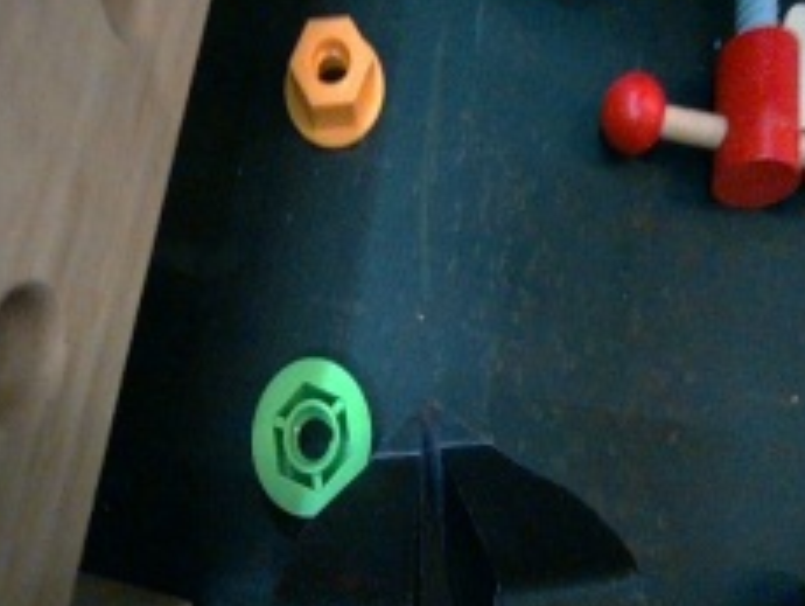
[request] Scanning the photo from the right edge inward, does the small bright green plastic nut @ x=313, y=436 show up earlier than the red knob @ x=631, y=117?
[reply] no
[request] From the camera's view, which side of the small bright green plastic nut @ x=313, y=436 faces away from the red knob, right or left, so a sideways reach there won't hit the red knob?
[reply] left
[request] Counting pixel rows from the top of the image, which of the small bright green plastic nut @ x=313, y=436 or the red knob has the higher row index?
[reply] the small bright green plastic nut
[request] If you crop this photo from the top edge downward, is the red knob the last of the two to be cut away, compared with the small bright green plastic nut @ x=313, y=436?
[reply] no
